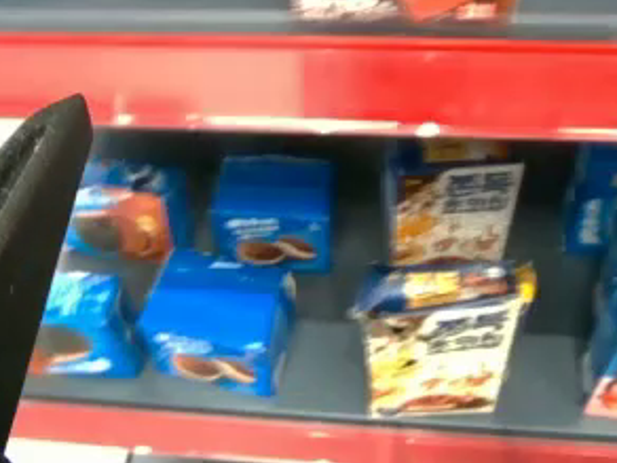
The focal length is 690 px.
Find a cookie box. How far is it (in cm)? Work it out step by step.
Pixel: (273, 189)
Opposite edges: (210, 212), (330, 215)
Span in the image = √((330 - 210)² + (215 - 212)²) = 120 px
True span ≈ 10.5 cm
Distance = focal length · true span / span in the image = 690 · 10.5 / 120 = 60.4 cm
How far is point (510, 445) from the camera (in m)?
0.555
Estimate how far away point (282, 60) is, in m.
0.285
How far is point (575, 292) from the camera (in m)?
0.631
